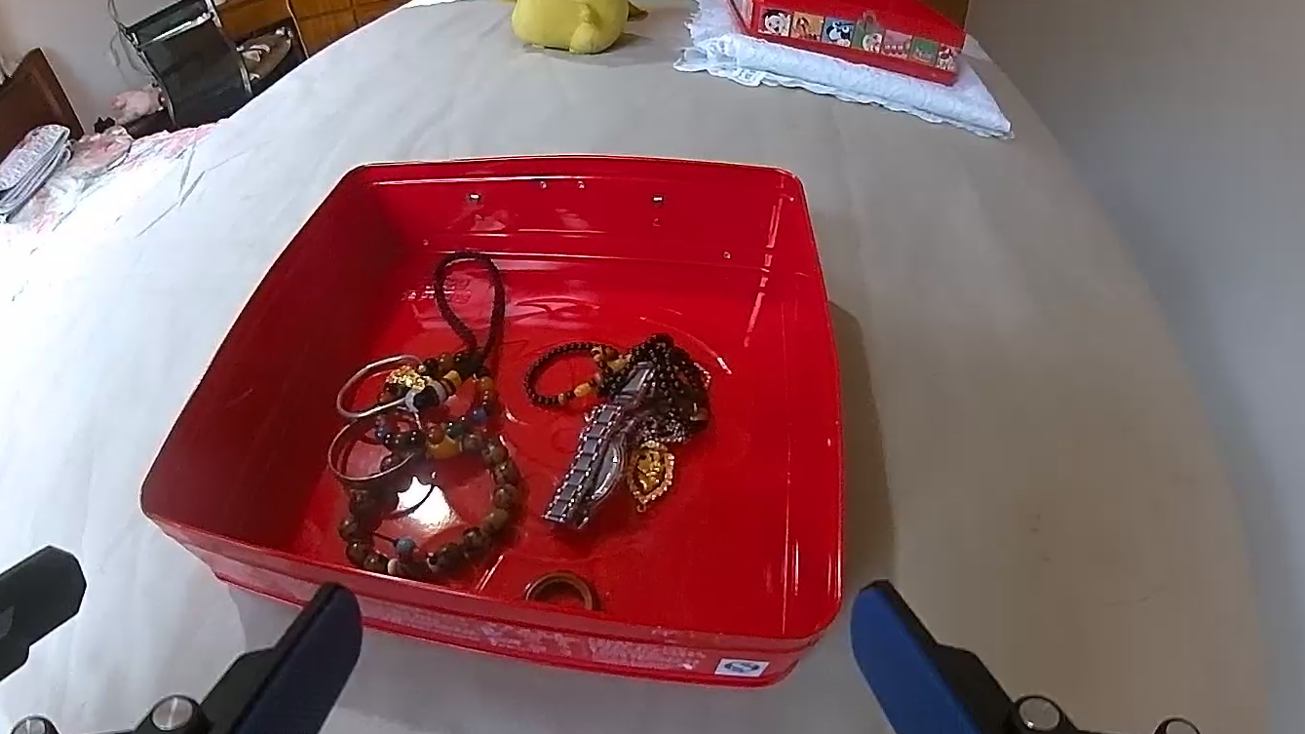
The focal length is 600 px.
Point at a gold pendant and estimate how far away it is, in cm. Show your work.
Position in the image: (651, 474)
Edges: (648, 505), (654, 439)
Size in pixels = sqrt((654 - 648)^2 + (505 - 439)^2) = 66 px
Physical size: about 2.7 cm
Depth = focal length * physical size / size in pixels = 600 * 2.7 / 66 = 24.5 cm
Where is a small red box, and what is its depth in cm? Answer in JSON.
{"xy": [791, 3], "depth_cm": 47.5}
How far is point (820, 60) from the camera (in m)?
0.477
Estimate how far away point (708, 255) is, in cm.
31.8
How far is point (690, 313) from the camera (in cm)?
31.1
